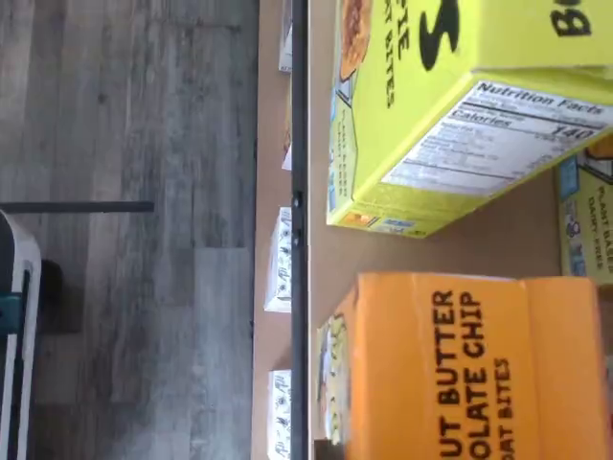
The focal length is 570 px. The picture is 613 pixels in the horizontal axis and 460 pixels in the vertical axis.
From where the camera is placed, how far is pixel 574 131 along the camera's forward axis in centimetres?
15.4

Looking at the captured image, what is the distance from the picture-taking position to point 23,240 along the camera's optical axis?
0.66 m

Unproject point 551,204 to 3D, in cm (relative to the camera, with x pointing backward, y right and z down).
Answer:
(-29.3, 11.9, -1.8)

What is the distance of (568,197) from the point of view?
0.28 metres

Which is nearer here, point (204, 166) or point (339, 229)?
point (339, 229)

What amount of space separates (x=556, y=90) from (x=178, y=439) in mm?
891

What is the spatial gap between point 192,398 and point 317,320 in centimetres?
72.6

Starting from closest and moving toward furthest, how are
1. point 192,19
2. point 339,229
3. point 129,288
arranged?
point 339,229, point 129,288, point 192,19

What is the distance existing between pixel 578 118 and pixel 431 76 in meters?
0.04

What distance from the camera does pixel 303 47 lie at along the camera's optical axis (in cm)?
31.6

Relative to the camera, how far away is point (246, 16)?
1095 millimetres

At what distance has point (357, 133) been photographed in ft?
0.73

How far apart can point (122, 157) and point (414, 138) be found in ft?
3.01

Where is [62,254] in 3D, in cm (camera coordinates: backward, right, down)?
(-95.3, -41.3, 2.3)

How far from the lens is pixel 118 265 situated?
96.0 cm

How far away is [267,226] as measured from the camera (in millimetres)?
930

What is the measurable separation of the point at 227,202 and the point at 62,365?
1.215 ft

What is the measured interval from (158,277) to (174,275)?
0.03 meters

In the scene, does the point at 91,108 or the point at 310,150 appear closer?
the point at 310,150

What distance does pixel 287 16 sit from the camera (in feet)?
3.05

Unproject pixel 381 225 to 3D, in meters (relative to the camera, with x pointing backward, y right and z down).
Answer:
(-0.261, 0.030, -0.007)

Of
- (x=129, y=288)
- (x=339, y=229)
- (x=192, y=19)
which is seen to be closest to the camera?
(x=339, y=229)

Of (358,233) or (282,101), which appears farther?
(282,101)
